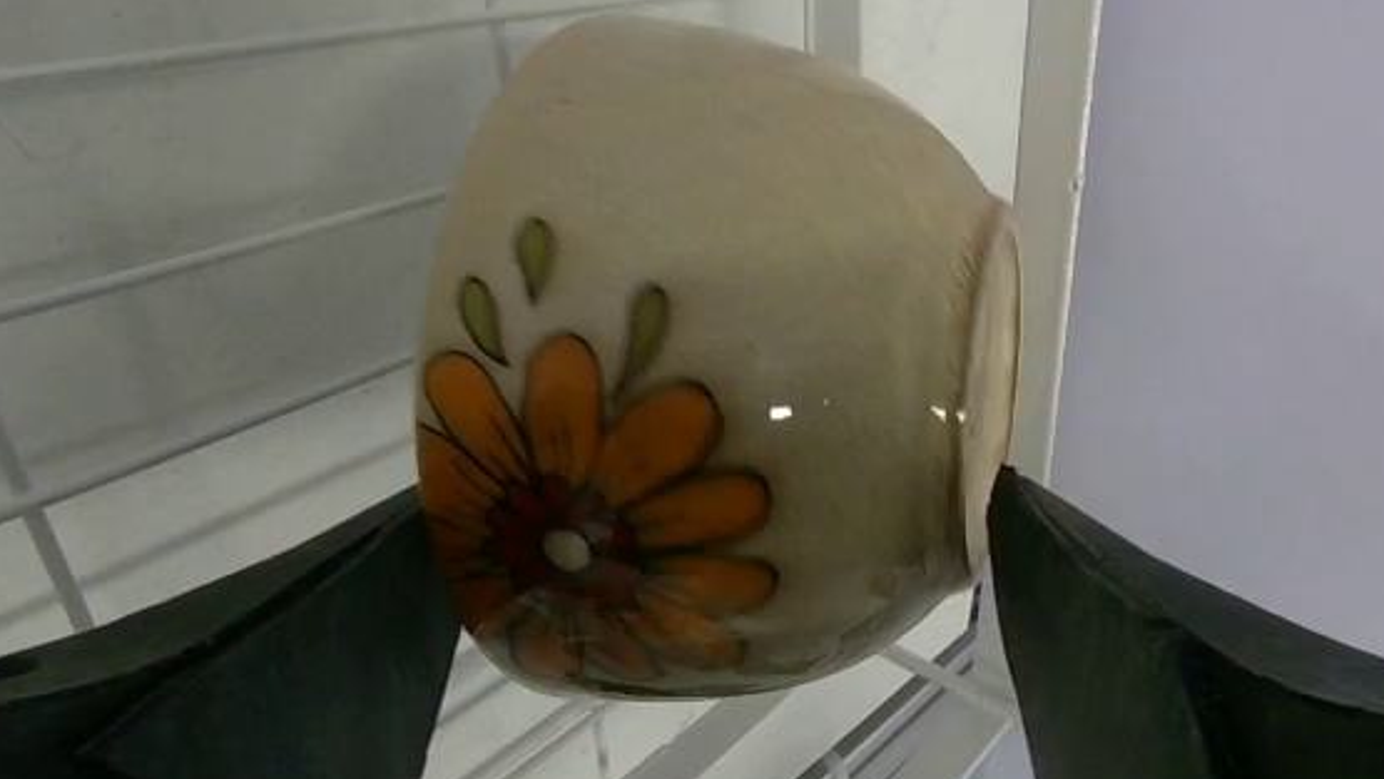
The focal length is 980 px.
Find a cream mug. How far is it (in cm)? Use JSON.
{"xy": [725, 307], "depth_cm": 11.0}
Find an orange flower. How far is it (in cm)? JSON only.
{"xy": [576, 526], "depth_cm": 11.5}
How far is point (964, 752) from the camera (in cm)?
26.2
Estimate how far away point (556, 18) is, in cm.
22.3
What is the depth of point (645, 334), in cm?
11.0
